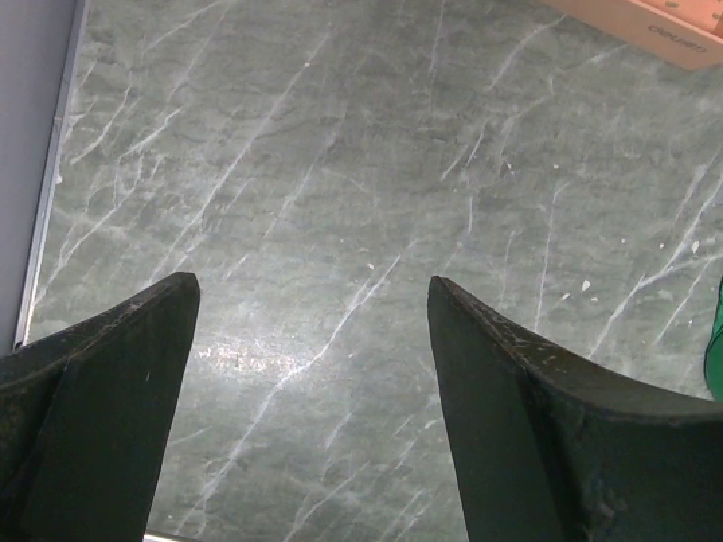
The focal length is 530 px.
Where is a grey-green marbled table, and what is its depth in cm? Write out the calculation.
Position in the image: (307, 98)
Edge pixels: (53, 180), (713, 308)
Apparent size = √((713 − 53)² + (308 − 180)²) = 672 px
Physical size ≈ 39.2 cm
Distance = focal length × physical size / apparent size = 530 × 39.2 / 672 = 30.9 cm
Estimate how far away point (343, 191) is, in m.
0.300
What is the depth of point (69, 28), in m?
0.307
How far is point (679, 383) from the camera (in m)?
0.313
